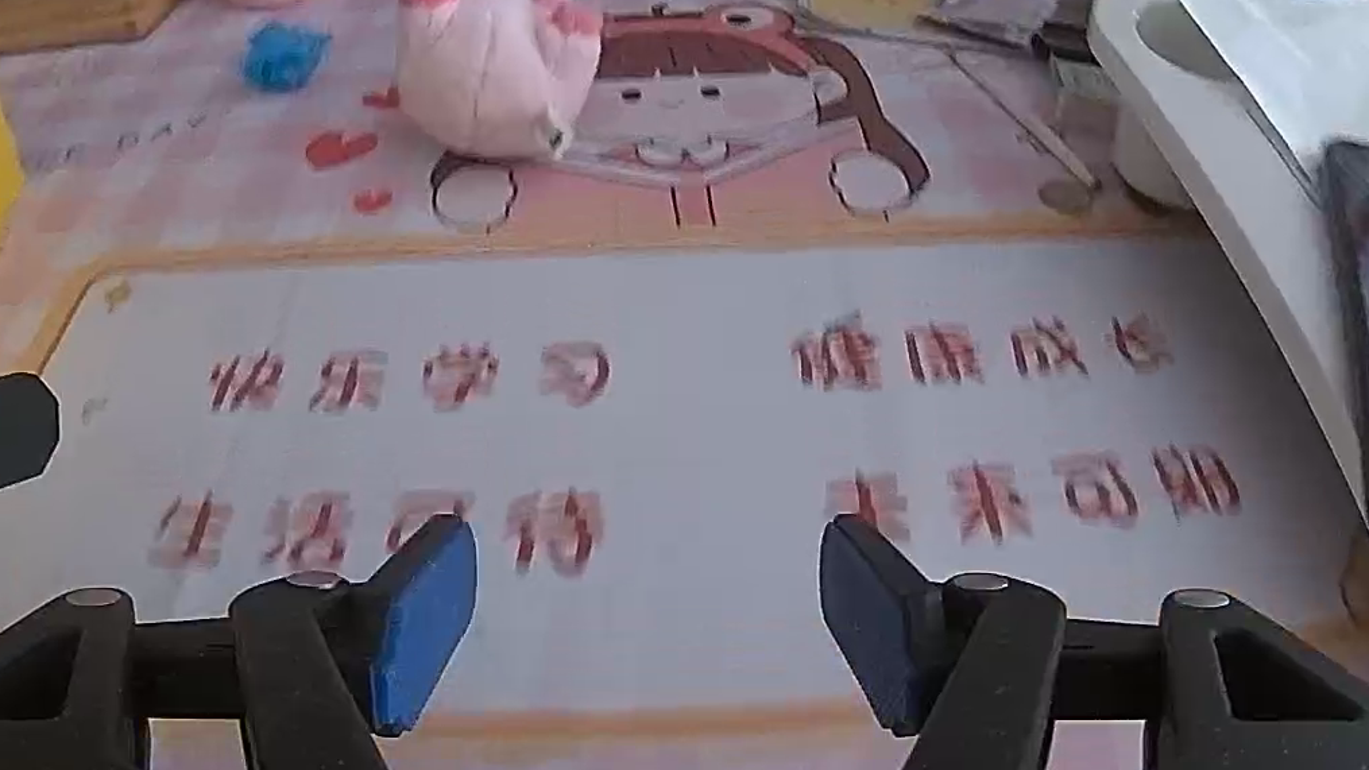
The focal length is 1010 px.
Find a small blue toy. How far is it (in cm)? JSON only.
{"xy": [285, 54], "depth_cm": 47.8}
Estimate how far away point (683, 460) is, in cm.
29.7
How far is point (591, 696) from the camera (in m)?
0.237
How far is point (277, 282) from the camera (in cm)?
36.7
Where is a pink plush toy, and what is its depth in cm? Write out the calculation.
Position in the image: (502, 54)
Edge pixels: (397, 57), (597, 64)
Span in pixels = sqrt((597 - 397)**2 + (64 - 57)**2) = 200 px
Actual span ~ 8.1 cm
Distance = focal length * actual span / span in pixels = 1010 * 8.1 / 200 = 40.9 cm
